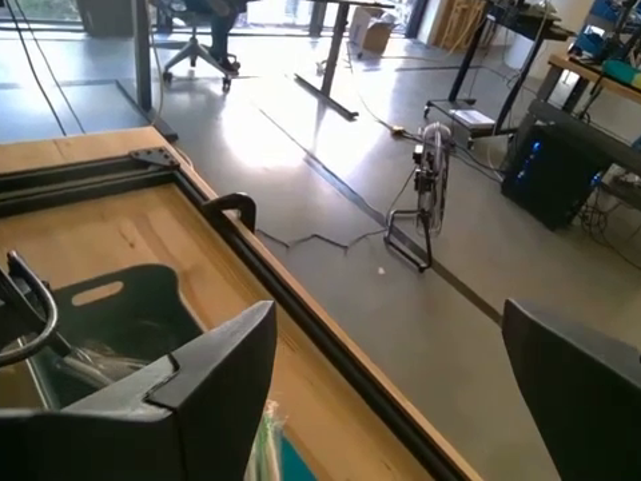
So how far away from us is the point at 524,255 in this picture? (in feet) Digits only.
7.4

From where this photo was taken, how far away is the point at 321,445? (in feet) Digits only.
1.4

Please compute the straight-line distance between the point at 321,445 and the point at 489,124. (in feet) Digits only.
10.5

